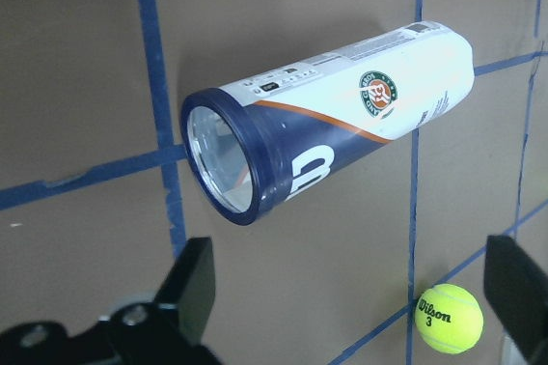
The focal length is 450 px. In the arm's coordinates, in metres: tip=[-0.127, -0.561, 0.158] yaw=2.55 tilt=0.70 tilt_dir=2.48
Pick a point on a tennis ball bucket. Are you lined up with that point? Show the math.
Tennis ball bucket: at (264, 135)
Where the gripper would land if it went straight down: (191, 156)
Gap right in the picture ≈ 0.014 m
Gap up in the picture ≈ 0.021 m
Picture right, in the arm's axes = (cos(yaw), sin(yaw)) = (cos(2.55), sin(2.55)) = (-0.830, 0.558)
Picture up, in the arm's axes = (-sin(yaw), cos(yaw)) = (-0.558, -0.830)
Move = gap right × picture right + gap up × picture up = 0.014 × (-0.830, 0.558) + 0.021 × (-0.558, -0.830) = (-0.023, -0.010) m
Target = tip + move = (-0.127, -0.561) + (-0.023, -0.010) = (-0.150, -0.571) m
Distance to move = √((-0.023)² + (-0.010)²) = 0.025 m
Lined up (within 0.02 m)? 0.025 ≥ 0.02, so no
